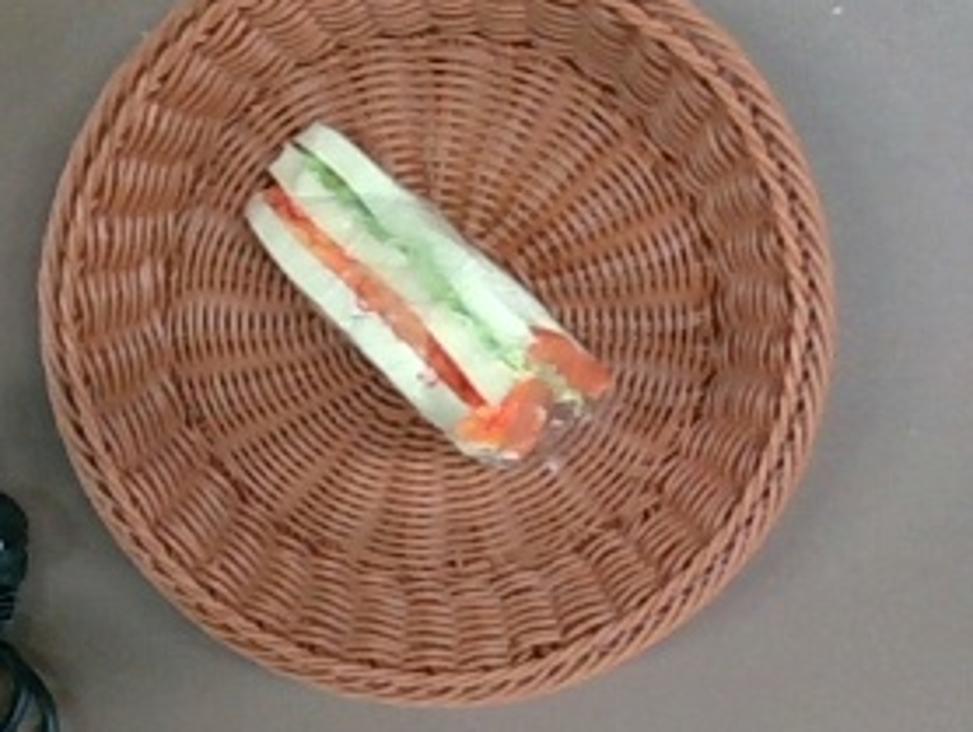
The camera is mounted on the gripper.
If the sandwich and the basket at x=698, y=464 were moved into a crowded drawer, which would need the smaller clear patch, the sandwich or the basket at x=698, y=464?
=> The sandwich.
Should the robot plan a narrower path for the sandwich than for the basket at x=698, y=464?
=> Yes.
